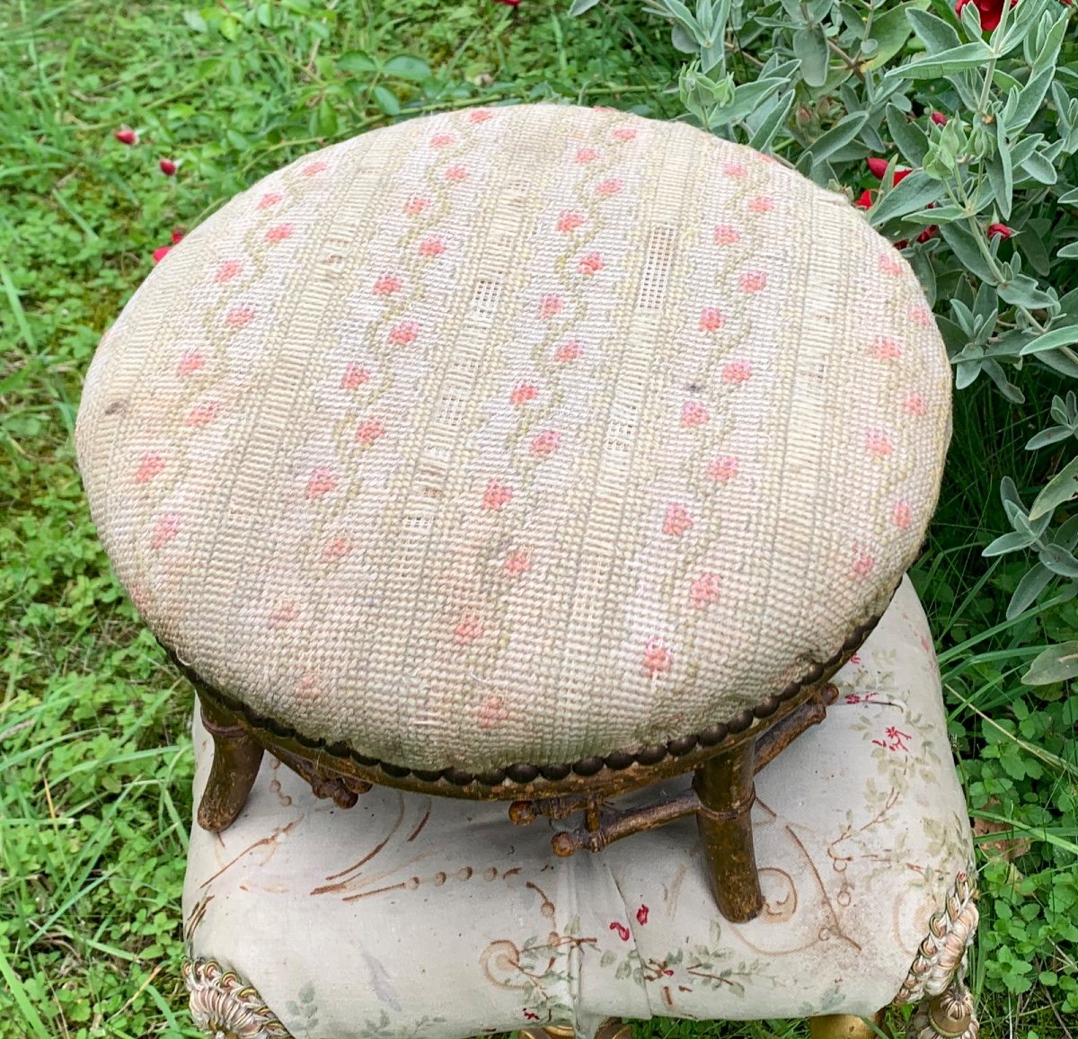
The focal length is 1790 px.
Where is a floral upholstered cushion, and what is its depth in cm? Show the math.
Location: (517, 435)
Endpoints: (84, 474), (944, 396)
Apparent span = sqrt((944 - 84)^2 + (474 - 396)^2) = 864 px
Real span ≈ 33.2 cm
Distance from the camera = focal length * real span / apparent span = 1790 * 33.2 / 864 = 68.8 cm
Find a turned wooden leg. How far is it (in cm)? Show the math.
Location: (728, 832)
Endpoints: (722, 754), (737, 922)
Apparent span = sqrt((737 - 722)^2 + (922 - 754)^2) = 169 px
Real span ≈ 6.9 cm
Distance from the camera = focal length * real span / apparent span = 1790 * 6.9 / 169 = 73.1 cm
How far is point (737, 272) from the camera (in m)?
0.722
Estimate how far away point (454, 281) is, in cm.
73.2
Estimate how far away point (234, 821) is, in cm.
82.6
